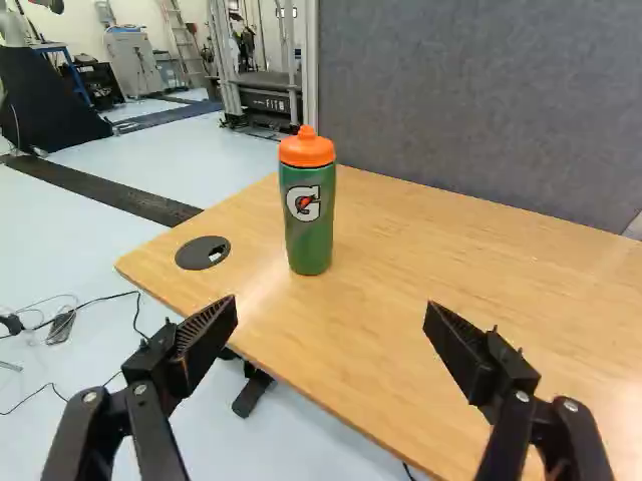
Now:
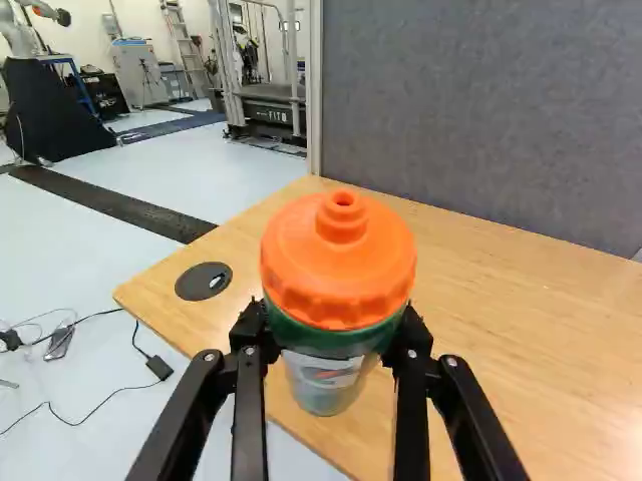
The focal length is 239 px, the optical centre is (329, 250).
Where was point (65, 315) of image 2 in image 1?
[66, 300]
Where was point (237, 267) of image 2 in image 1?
[235, 240]
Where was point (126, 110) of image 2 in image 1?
[122, 100]
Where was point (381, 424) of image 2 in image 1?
[372, 373]
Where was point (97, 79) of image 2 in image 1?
[92, 68]
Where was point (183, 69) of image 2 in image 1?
[178, 58]
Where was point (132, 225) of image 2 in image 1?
[128, 213]
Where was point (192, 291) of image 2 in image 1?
[191, 261]
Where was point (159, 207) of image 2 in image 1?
[153, 195]
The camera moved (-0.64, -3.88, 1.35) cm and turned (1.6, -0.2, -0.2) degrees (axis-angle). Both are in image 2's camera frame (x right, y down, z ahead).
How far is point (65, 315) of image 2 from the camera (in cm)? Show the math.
Match in image 1: (66, 300)
Lens distortion: too large to triangulate
Estimated depth ≈ 119.7 cm
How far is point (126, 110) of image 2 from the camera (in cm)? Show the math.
Match in image 1: (122, 100)
Lens distortion: small
Without the rotation = (122, 100) rotated by (-1.6, 0.2, 0.2) degrees = (127, 109)
Disparity in x = 127 - 126 = 1 px, too small to triangulate
Estimated depth ≈ 467.2 cm
